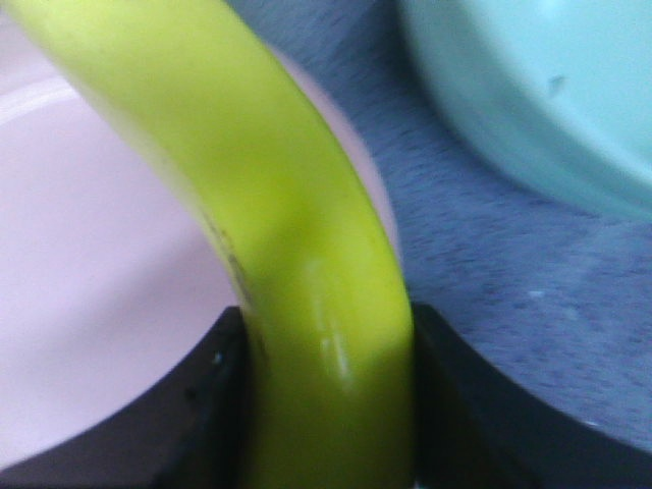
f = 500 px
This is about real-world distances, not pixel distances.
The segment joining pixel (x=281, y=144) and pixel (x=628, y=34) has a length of 216 millimetres.
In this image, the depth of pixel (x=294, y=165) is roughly 86 millimetres.
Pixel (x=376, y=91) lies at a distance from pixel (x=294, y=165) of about 139 millimetres.
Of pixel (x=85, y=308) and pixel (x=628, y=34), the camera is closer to pixel (x=85, y=308).
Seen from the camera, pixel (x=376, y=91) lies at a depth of 214 millimetres.
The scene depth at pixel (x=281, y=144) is 86 millimetres.
